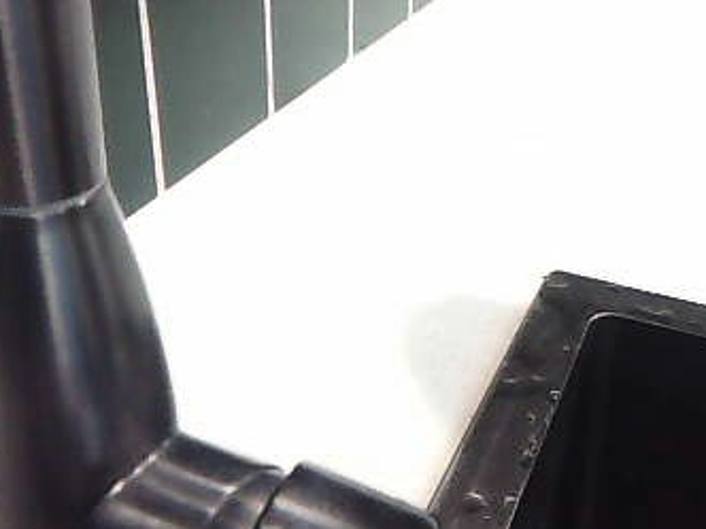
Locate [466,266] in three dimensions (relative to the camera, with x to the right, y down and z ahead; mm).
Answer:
(49, 1, 415)

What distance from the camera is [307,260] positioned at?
418 mm

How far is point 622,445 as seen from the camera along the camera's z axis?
399 mm

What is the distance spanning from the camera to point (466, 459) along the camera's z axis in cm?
31.1

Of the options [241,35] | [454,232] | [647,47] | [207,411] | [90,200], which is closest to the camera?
[90,200]

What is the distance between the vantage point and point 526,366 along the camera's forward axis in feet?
1.150

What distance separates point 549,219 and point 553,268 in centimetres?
4.2

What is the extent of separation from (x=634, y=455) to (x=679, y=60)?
34.8cm

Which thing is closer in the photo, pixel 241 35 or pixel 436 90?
pixel 241 35

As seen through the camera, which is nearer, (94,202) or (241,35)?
(94,202)

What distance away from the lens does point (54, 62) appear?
15.2 cm

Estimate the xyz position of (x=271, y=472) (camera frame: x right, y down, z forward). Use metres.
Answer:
(-0.015, 0.039, 0.190)

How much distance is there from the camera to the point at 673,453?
392 millimetres

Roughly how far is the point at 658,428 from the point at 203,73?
0.746 feet

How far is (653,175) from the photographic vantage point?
19.35 inches

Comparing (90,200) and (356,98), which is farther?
(356,98)

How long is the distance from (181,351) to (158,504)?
0.593ft

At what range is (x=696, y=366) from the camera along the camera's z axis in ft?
1.220

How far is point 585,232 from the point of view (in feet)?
1.447

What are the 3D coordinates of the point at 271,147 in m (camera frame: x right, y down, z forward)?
(-0.033, -0.047, 0.396)

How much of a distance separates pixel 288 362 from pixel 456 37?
0.919 feet

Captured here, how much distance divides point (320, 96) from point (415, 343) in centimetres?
12.9

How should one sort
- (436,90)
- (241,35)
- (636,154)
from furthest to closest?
(436,90)
(636,154)
(241,35)
